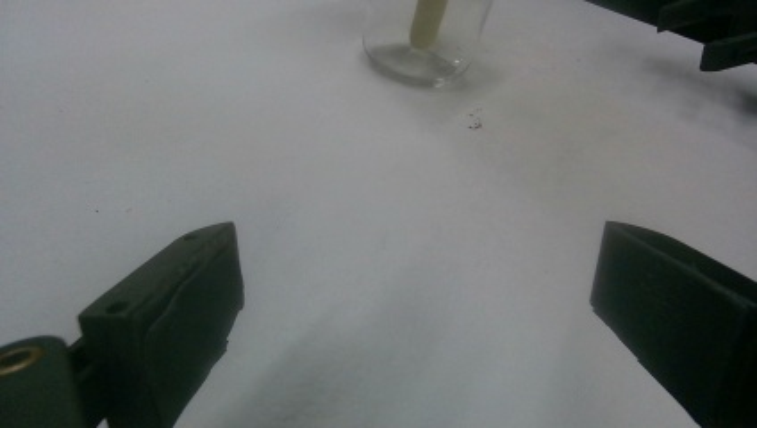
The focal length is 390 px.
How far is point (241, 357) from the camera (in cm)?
13.2
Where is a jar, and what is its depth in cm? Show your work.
Position in the image: (397, 57)
Edge pixels: (365, 43), (477, 43)
Size in pixels = 477 - 365 = 112 px
Actual size: about 8.0 cm
Distance from the camera = focal length * actual size / size in pixels = 390 * 8.0 / 112 = 27.9 cm
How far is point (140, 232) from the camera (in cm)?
16.0
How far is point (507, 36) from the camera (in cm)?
39.1
